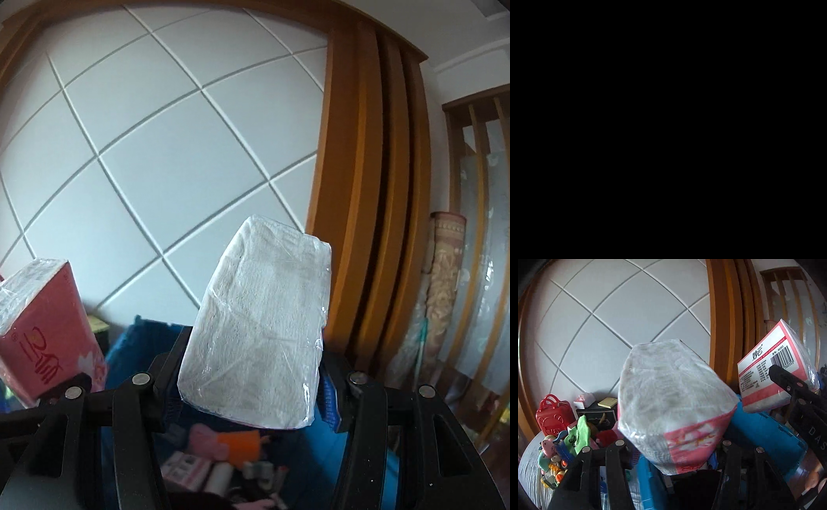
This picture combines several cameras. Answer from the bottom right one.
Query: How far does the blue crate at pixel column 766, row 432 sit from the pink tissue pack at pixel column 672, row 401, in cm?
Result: Around 41.1 centimeters.
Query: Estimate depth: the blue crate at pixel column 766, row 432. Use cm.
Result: Somewhere near 27.9 centimeters.
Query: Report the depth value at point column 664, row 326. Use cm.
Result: 65.2 centimeters or so.
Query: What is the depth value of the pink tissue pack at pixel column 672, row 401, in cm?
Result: Depth: 5.7 centimeters.
